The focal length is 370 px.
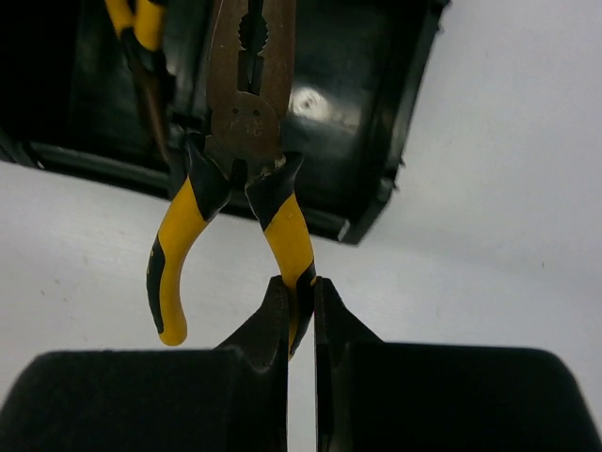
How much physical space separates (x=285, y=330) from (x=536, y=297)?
0.961 feet

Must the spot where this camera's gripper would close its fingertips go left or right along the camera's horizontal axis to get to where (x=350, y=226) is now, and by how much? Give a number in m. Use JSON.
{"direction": "right", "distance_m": 0.032}

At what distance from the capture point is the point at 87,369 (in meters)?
0.034

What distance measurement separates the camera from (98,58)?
26.3cm

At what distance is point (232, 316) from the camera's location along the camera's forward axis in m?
0.301

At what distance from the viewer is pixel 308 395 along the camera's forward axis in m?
0.313

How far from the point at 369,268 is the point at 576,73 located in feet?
0.716

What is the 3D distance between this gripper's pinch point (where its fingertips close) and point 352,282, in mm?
157

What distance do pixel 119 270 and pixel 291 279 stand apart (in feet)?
0.715

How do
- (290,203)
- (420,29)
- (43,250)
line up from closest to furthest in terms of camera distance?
(290,203) < (420,29) < (43,250)

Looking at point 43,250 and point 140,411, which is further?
point 43,250

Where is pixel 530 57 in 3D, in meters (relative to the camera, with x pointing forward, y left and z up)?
(0.278, -0.171, 0.130)

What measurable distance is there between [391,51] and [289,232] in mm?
195

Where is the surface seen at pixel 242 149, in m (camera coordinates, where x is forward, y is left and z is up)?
(0.103, 0.018, 0.022)

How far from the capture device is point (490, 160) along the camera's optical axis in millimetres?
288

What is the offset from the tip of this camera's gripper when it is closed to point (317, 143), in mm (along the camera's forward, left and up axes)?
(130, -11, 87)

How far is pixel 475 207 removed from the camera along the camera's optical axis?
0.962 ft

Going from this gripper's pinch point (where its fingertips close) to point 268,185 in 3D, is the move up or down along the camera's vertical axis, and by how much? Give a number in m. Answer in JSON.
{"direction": "up", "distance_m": 0.036}

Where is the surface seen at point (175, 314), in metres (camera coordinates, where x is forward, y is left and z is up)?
(0.147, 0.052, -0.034)

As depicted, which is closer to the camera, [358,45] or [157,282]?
[157,282]

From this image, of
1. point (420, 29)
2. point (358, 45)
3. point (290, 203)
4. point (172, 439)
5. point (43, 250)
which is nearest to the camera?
point (172, 439)

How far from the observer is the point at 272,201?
0.364 feet

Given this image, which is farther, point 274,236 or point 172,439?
point 274,236

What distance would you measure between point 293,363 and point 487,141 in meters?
0.238

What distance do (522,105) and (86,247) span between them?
0.357 m

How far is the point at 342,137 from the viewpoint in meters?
0.277

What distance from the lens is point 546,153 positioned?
0.948 ft
